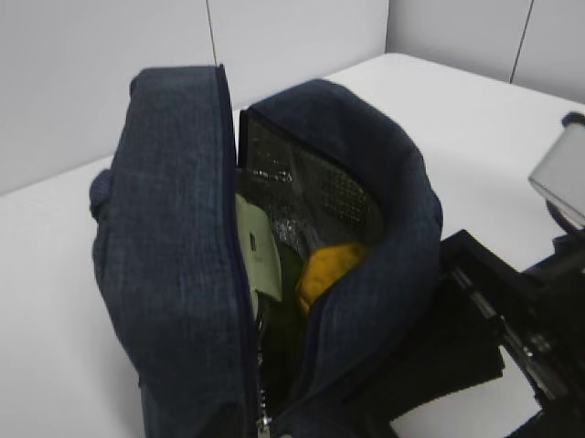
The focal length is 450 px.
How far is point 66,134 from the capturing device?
1.546 feet

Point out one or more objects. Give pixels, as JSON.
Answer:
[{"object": "lunch bag", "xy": [174, 237]}, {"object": "yellow-orange pear", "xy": [328, 269]}, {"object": "lunch box", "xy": [260, 256]}]

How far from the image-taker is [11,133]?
0.437 meters

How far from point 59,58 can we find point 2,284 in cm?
22.0

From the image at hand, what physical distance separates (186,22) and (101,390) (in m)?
0.393

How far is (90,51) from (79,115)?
0.066 metres

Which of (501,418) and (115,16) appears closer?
(501,418)

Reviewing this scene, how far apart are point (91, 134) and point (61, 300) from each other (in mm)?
216

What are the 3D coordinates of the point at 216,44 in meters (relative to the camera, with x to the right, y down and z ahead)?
(-0.092, -0.192, 0.543)

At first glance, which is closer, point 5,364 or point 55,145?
point 5,364

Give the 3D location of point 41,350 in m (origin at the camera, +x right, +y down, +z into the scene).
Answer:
(-0.170, 0.100, 0.308)

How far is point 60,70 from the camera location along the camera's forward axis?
442 mm

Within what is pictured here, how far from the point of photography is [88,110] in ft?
1.563

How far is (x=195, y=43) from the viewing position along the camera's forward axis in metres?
0.528

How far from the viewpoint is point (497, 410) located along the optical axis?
271mm

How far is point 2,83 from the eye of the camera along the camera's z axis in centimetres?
41.3

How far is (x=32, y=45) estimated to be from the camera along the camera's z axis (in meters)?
0.417
